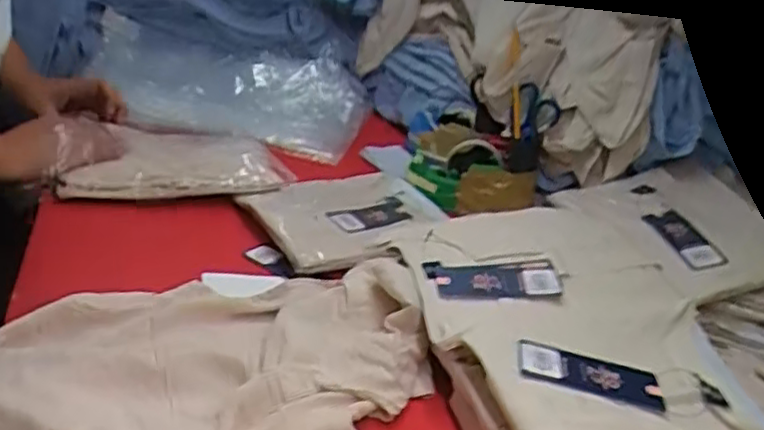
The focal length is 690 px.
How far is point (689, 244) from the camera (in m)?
0.82
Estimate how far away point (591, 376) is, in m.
0.57
